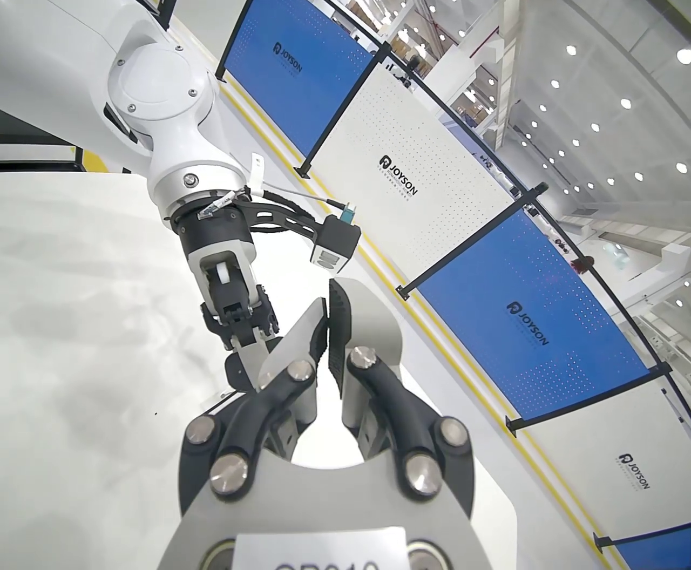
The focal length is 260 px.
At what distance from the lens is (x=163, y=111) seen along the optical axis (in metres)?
0.20

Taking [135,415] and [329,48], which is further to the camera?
[329,48]

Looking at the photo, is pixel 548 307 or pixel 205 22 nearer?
pixel 548 307

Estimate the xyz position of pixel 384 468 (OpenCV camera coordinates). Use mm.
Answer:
(10, 44, 62)

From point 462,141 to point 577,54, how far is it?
4.89 m

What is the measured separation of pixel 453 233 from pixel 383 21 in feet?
22.62

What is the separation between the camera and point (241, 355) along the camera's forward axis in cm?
21.5

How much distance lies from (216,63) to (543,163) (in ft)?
25.92

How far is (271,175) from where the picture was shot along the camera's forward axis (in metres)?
1.80

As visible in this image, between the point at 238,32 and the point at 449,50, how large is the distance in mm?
4425

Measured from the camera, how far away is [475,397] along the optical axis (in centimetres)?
202.6

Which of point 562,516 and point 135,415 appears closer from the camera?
point 135,415

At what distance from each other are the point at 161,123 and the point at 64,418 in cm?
26.6

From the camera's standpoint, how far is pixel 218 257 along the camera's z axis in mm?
215

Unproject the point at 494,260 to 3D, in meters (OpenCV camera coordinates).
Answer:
(0.966, -0.146, 1.632)

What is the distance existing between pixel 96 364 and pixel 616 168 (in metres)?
8.25

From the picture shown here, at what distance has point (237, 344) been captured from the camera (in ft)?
0.70

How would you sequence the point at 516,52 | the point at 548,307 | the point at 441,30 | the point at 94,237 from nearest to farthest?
the point at 94,237
the point at 548,307
the point at 516,52
the point at 441,30

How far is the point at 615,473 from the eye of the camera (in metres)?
1.82

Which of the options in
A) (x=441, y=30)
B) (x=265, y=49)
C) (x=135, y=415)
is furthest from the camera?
(x=441, y=30)

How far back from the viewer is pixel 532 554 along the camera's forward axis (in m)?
1.49

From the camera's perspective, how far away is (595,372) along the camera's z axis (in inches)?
63.08

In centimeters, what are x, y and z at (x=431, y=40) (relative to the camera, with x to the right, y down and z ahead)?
(197.0, -532.6, 536.5)
